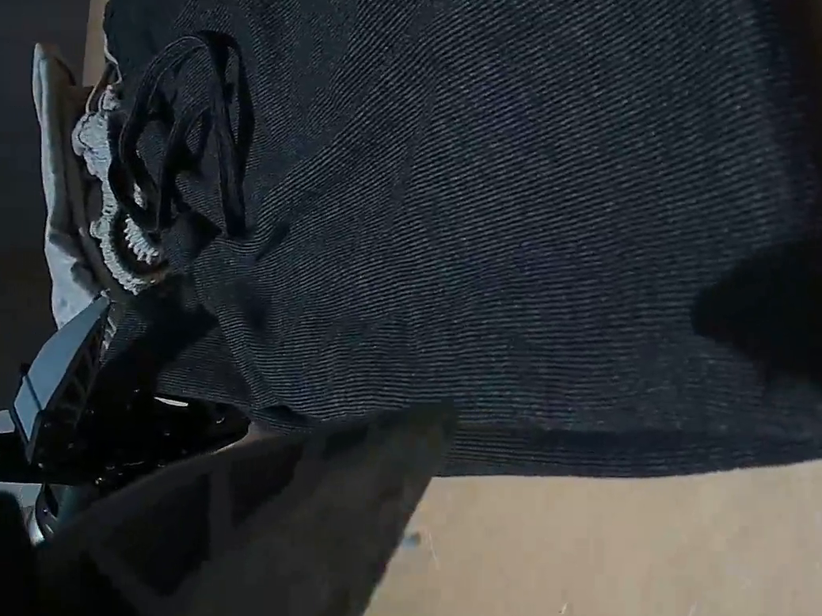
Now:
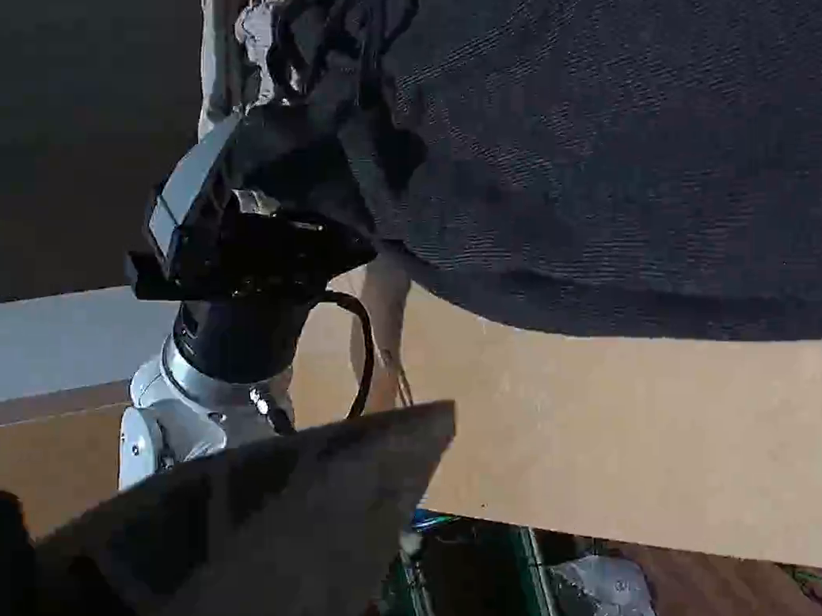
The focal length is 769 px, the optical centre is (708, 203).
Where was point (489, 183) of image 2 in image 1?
[346, 308]
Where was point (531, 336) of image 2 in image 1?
hidden
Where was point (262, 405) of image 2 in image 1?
hidden
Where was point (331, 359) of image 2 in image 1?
hidden
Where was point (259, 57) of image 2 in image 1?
[99, 171]
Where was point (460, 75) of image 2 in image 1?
[303, 190]
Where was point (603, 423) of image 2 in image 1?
[503, 558]
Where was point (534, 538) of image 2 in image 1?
out of view
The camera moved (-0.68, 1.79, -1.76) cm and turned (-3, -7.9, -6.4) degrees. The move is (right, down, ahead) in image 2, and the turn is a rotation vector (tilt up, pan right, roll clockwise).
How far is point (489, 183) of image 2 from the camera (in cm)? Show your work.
Same point in image 1: (346, 308)
Lens distortion: too large to triangulate
Depth ≈ 29.8 cm
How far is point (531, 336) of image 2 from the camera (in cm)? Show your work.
Same point in image 1: hidden, so can't triangulate
Depth ≈ 32.2 cm
